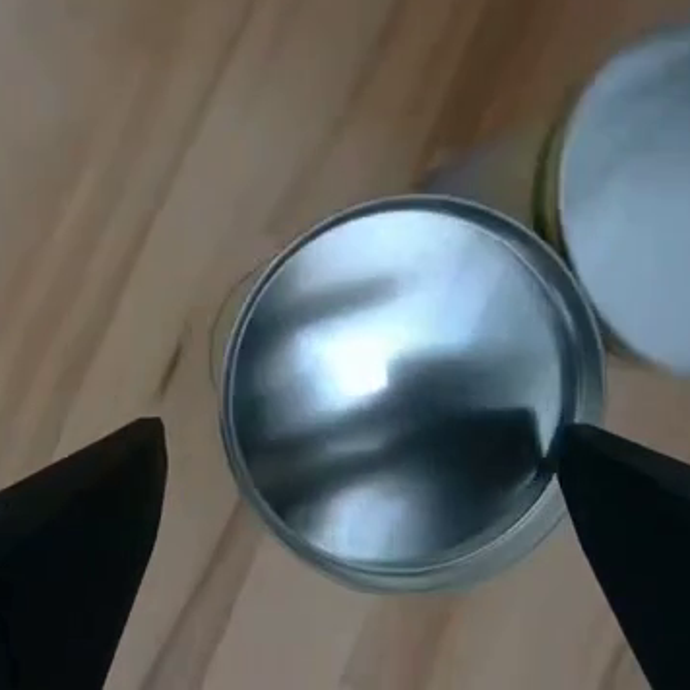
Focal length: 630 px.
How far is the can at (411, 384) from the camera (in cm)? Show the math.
True size ~ 6.8 cm
Edges: (333, 574), (485, 209)
Apparent size = sqrt((485 - 333)**2 + (574 - 209)**2) = 395 px
Depth = focal length * true size / apparent size = 630 * 6.8 / 395 = 10.8 cm
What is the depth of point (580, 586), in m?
0.220
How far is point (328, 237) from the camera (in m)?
0.105
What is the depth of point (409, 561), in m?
0.109
